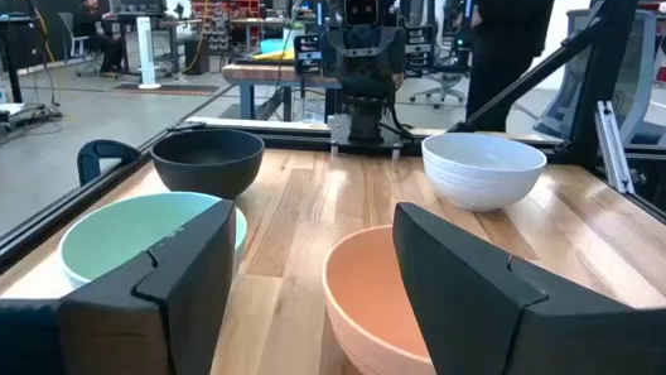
What does the arm have to do, in the gripper's frame, to bring its fingertips to the peach bowl at (371, 292)? Use inches. Round it. Answer in a sentence.
I can touch the peach bowl at (371, 292) with my fingertips by moving 2 inches to the right, 7 inches down and 7 inches forward.
